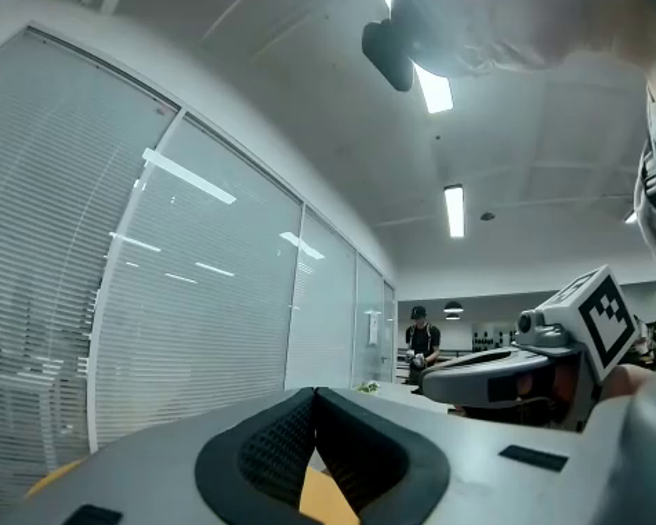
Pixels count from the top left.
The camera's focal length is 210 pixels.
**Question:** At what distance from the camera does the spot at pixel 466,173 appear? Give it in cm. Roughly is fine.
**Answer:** about 294 centimetres

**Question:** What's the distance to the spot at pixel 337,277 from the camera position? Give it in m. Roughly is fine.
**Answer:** about 2.25 metres

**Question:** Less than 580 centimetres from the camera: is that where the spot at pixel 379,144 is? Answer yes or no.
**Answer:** yes

